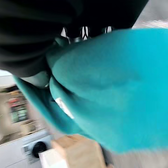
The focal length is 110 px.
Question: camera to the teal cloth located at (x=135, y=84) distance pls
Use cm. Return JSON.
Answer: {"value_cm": 7.7}

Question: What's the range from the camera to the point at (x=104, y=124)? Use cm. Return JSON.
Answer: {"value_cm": 8.3}

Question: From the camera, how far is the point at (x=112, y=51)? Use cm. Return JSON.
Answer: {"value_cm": 7.6}

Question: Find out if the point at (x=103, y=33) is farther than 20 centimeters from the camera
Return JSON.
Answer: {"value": false}

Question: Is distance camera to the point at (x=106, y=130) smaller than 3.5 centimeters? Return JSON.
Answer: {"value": false}

